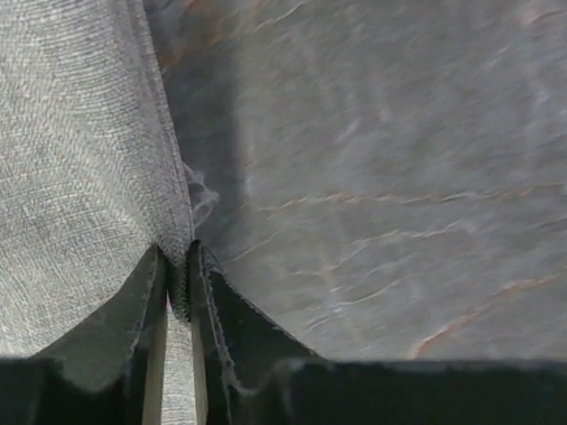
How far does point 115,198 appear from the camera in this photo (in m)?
0.14

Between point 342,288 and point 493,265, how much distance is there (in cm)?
4.7

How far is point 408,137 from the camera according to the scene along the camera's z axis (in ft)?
0.52

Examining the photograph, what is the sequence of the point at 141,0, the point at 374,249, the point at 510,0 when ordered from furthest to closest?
the point at 374,249 > the point at 510,0 > the point at 141,0

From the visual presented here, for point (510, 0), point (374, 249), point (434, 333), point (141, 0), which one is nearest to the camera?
point (141, 0)

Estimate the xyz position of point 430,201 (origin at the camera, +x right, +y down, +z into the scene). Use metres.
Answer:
(0.040, -0.003, 0.168)

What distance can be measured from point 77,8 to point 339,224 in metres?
0.09

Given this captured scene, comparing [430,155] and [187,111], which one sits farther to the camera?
[430,155]

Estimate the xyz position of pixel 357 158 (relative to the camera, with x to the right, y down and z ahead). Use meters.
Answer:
(0.019, -0.015, 0.156)

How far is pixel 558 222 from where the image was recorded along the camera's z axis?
18.3 cm

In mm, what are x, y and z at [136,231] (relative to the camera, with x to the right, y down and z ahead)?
(-39, 5, 146)

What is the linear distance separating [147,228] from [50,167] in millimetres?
30

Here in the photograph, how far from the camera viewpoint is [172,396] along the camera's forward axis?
17.3 cm

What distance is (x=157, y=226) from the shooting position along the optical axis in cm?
14.7

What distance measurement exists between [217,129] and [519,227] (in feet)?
0.32

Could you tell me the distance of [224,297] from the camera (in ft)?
0.35

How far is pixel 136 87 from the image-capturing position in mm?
130

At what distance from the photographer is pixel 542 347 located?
0.675ft

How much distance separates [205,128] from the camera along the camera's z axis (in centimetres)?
14.1

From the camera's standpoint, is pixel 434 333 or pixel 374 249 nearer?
pixel 374 249

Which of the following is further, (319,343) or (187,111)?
(319,343)
